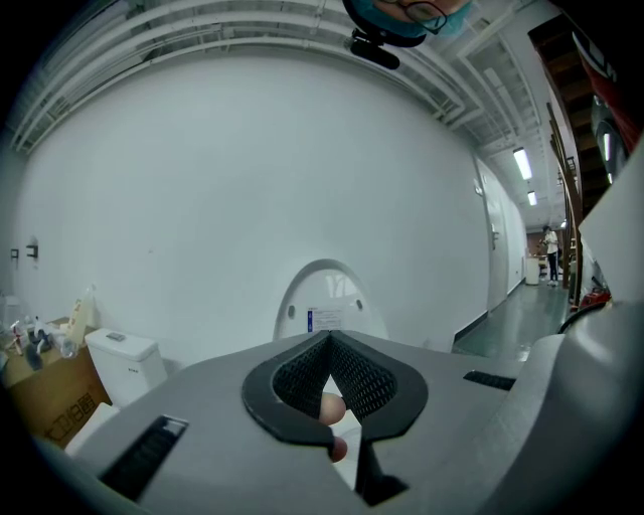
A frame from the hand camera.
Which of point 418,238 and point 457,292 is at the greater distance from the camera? Point 457,292.
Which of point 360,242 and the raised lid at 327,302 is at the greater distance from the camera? Point 360,242.
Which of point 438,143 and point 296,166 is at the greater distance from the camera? Point 438,143.
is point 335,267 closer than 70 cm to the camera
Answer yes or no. Yes.
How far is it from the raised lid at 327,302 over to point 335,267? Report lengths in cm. 13.6 cm.
